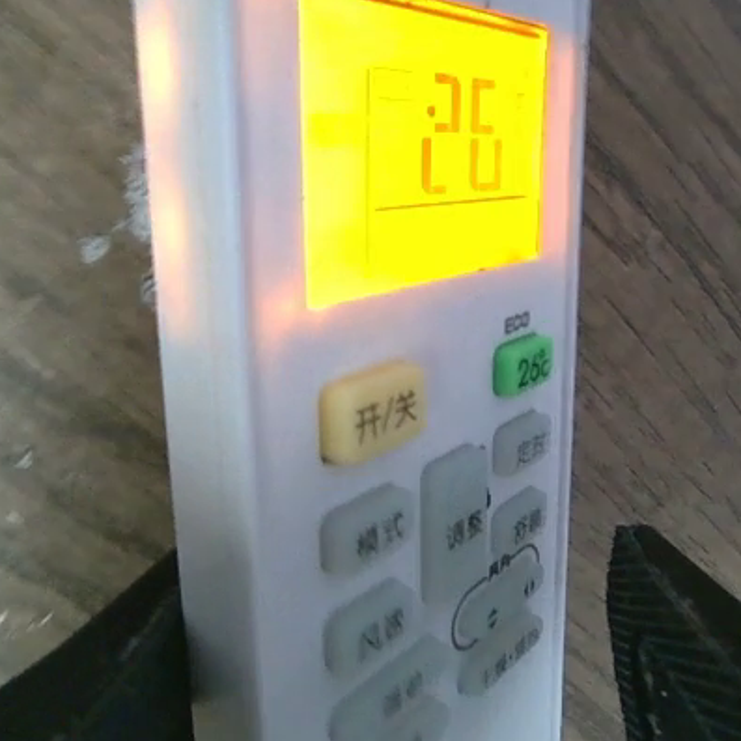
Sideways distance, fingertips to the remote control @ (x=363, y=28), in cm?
Left by 0.7 cm
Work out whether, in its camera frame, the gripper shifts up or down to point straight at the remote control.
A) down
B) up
B)
